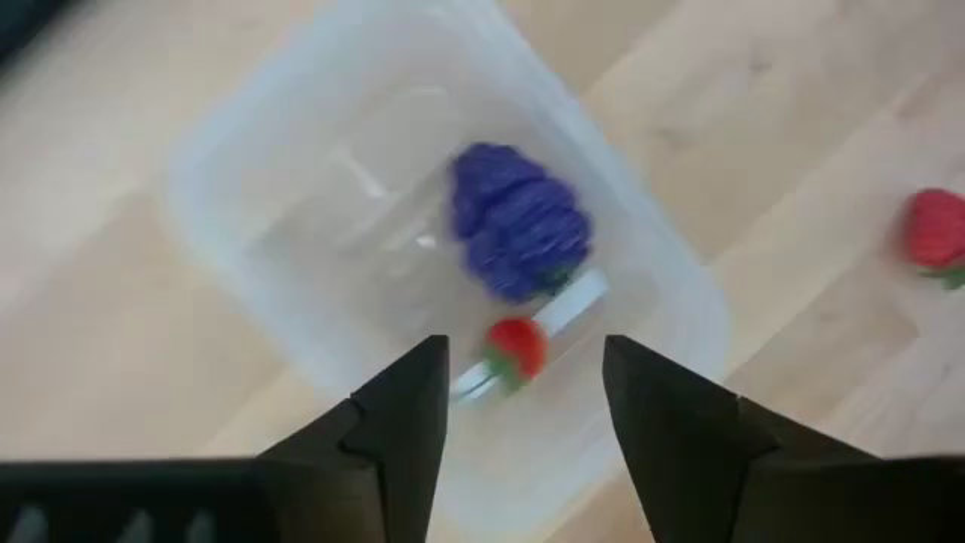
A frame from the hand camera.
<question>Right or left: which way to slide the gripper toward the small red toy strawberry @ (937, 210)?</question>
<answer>right</answer>
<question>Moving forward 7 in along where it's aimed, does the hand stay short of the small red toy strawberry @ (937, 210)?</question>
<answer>no</answer>
